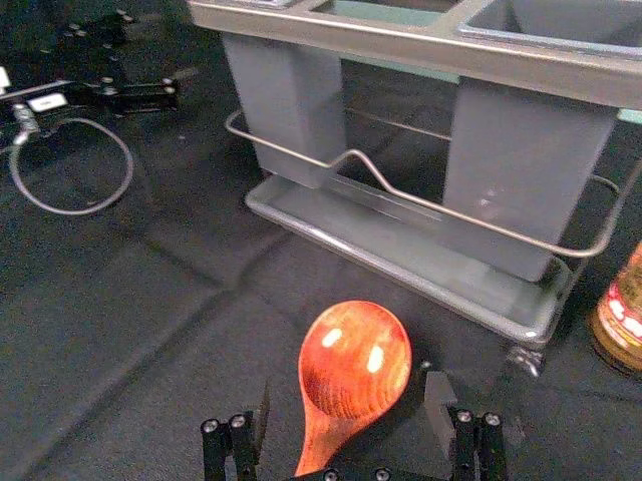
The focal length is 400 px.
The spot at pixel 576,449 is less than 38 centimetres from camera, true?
Yes

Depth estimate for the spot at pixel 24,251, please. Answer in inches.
The spot at pixel 24,251 sits about 13.6 inches away.

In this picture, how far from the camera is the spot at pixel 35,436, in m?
It's roughly 0.236 metres from the lens.

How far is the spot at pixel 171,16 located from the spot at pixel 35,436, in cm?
About 72.4 centimetres apart.

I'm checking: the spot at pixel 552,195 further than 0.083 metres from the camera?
Yes

